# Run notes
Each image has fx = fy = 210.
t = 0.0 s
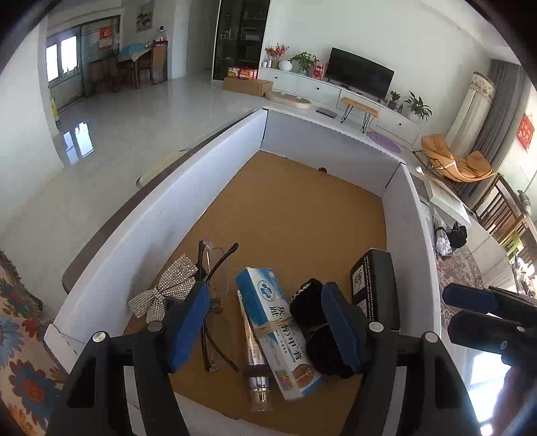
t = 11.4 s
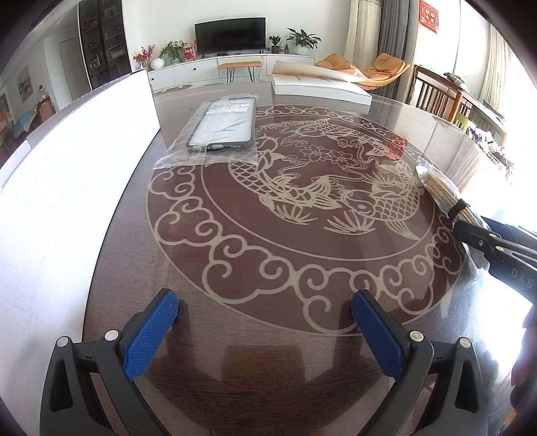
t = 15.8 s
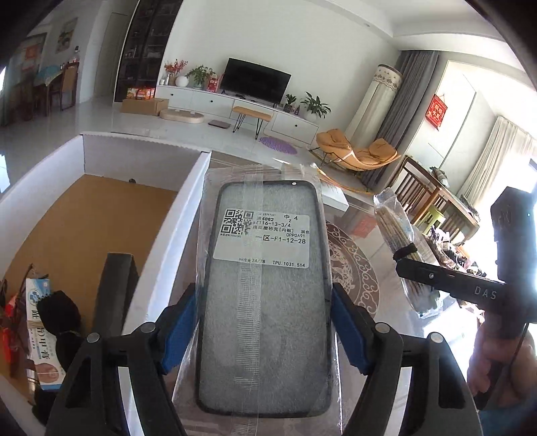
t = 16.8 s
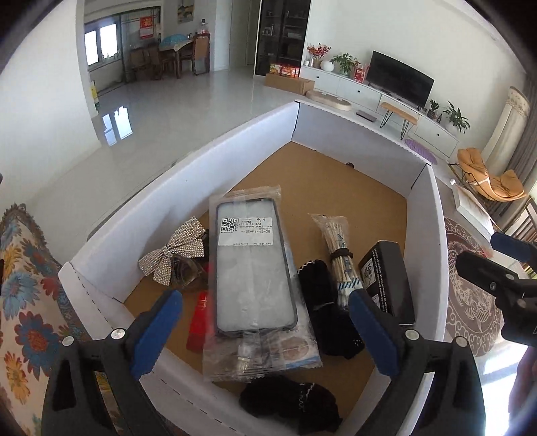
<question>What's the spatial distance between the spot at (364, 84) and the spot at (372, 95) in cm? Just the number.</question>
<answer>17.0</answer>
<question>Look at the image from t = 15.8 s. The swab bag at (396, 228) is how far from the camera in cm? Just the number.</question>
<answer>18.1</answer>
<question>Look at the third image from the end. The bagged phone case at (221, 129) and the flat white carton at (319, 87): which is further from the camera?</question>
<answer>flat white carton</answer>
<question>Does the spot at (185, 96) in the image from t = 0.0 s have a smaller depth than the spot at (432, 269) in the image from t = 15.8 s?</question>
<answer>no</answer>
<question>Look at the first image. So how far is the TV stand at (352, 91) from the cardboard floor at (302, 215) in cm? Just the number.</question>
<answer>287.1</answer>
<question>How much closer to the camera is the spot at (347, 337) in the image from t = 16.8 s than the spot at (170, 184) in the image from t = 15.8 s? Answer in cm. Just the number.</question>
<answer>20.9</answer>
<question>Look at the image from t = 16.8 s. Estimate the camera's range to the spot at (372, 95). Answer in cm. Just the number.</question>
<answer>198.7</answer>
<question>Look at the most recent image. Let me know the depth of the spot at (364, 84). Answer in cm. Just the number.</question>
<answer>196.3</answer>
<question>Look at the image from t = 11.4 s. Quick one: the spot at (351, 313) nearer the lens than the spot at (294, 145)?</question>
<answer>yes</answer>
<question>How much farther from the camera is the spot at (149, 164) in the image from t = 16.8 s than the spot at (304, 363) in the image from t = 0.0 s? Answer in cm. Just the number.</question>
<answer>110.1</answer>
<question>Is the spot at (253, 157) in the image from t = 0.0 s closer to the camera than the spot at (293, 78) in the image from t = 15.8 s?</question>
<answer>yes</answer>
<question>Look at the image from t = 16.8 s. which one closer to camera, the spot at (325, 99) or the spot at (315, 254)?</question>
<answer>spot at (315, 254)</answer>
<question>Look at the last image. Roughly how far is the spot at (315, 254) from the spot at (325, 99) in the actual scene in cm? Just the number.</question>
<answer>269.4</answer>
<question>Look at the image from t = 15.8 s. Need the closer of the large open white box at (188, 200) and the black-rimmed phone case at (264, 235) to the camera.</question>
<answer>black-rimmed phone case</answer>
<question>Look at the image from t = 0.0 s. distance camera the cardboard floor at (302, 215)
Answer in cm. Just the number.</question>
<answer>32.4</answer>
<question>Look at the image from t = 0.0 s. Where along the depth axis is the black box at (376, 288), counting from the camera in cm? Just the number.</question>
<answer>19.3</answer>
